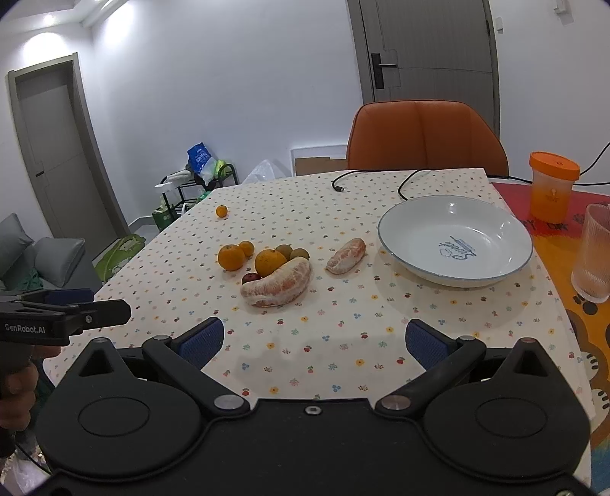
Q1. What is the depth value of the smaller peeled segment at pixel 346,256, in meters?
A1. 0.340 meters

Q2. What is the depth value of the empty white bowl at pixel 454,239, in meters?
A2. 0.355 meters

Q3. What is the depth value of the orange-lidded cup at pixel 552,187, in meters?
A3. 0.327 meters

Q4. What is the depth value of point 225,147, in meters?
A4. 1.900 meters

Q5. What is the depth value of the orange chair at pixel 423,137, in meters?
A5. 0.703 meters

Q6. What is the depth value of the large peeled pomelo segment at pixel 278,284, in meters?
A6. 0.308 meters

